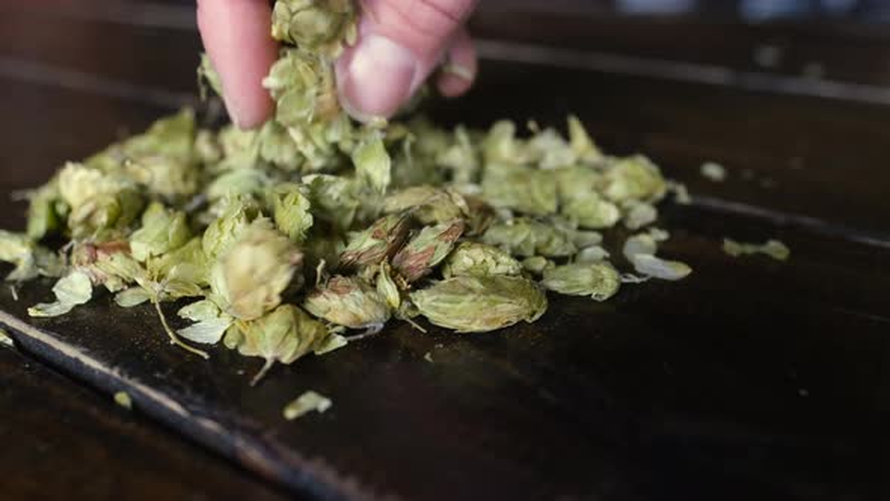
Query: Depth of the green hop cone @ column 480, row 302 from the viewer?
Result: 317 millimetres
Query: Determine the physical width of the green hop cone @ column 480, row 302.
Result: 13 millimetres
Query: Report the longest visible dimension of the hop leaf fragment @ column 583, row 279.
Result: 19 millimetres
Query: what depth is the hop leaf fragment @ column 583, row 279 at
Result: 335 millimetres
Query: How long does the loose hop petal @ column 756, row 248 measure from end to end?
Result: 18 millimetres
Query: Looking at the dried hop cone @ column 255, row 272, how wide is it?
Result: 16 millimetres
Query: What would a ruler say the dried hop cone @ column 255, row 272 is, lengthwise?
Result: 22 millimetres
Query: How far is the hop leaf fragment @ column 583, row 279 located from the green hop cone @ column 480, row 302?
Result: 33 millimetres
